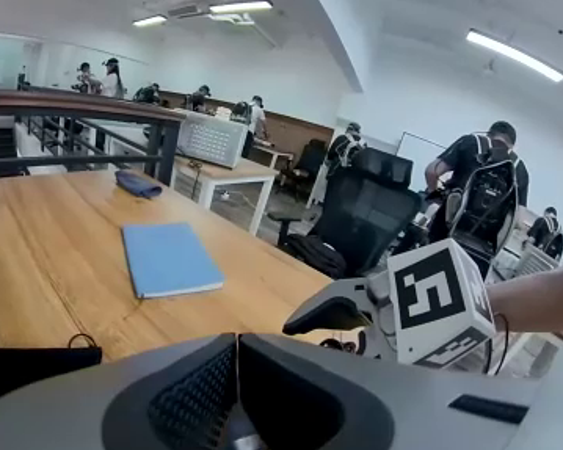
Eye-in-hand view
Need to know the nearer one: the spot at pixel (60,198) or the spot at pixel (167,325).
The spot at pixel (167,325).
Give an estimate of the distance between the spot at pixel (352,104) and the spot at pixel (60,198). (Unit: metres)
4.29 m.
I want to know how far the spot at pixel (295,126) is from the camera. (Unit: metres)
4.28 m.
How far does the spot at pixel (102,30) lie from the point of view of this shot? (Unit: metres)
3.33 m.
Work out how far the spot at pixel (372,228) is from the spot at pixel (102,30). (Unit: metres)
6.39 m.
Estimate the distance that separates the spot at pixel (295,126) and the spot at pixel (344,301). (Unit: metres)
4.47 m.
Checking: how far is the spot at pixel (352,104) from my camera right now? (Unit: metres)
3.80 m.
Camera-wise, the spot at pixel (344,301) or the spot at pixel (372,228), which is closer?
The spot at pixel (344,301).
